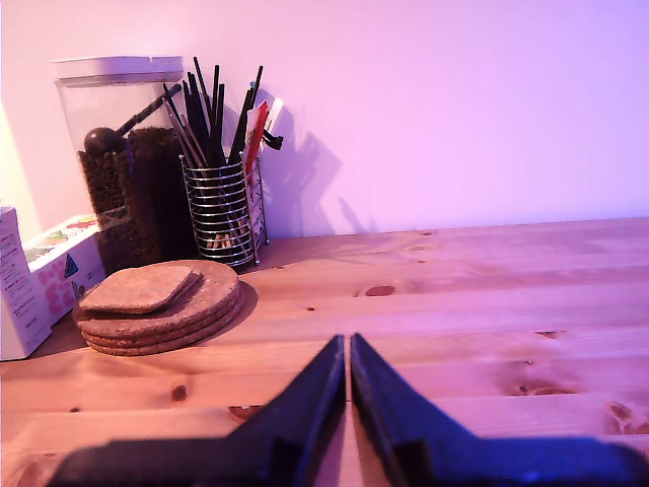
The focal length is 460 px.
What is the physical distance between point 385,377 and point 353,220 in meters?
0.584

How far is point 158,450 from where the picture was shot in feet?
0.182

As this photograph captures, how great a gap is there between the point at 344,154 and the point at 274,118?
111 millimetres

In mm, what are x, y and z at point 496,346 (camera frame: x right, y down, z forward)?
(143, 84, 390)

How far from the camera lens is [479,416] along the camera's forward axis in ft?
1.033

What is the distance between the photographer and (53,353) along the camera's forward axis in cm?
43.2

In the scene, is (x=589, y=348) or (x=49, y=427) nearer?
(x=49, y=427)

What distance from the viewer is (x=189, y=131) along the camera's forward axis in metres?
0.508

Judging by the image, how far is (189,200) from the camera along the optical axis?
55.2cm

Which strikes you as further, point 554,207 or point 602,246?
point 554,207

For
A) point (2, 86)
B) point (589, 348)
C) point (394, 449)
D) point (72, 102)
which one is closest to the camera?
point (394, 449)

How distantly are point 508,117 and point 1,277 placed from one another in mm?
605

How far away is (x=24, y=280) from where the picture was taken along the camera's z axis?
0.428 metres

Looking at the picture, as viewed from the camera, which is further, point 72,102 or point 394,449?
point 72,102

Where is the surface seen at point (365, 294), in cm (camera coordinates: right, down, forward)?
(4.1, 5.2, 49.7)

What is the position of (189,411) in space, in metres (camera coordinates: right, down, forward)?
(-0.102, 0.121, 0.339)

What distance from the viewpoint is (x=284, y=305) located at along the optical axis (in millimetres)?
485

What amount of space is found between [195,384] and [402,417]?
0.320 metres

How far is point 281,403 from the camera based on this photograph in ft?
0.294

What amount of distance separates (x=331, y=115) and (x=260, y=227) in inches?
7.15

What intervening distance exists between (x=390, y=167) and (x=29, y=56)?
1.639 ft

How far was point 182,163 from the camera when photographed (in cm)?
53.7

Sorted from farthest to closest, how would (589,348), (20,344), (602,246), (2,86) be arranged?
(2,86) > (602,246) > (20,344) > (589,348)
